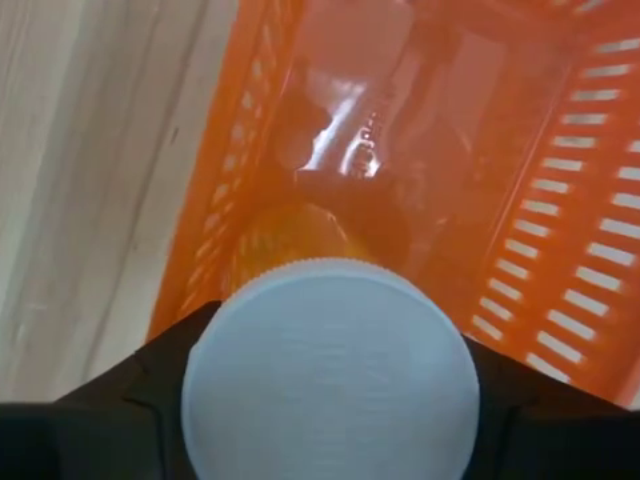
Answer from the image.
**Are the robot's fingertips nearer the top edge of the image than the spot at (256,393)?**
Yes.

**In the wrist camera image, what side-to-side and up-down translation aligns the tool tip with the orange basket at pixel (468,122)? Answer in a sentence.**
Slide 5.6 centimeters to the right and 4.3 centimeters up.

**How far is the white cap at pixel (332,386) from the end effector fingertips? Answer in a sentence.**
I estimate 4.6 centimeters.

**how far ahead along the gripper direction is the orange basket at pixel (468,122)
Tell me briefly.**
Approximately 4.8 centimeters.

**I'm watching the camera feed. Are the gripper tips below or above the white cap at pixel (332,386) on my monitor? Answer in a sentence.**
The gripper tips appear above the white cap at pixel (332,386) in the 2D image.

